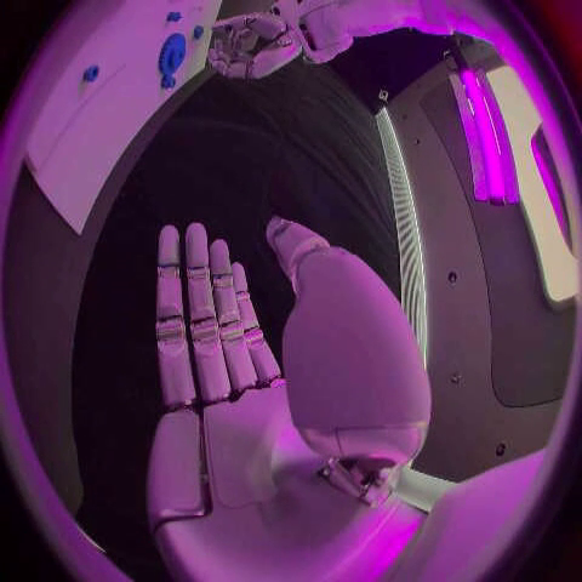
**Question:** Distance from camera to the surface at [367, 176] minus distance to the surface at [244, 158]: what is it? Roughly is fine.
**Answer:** 0.60 m.

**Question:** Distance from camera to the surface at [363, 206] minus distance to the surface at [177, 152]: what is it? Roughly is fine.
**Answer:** 0.63 m.

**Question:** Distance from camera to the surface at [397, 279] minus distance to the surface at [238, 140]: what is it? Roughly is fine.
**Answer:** 0.64 m.

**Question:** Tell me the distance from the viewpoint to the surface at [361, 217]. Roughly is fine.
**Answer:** 1.13 m.

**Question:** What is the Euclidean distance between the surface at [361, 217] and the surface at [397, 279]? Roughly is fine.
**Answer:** 0.61 m.

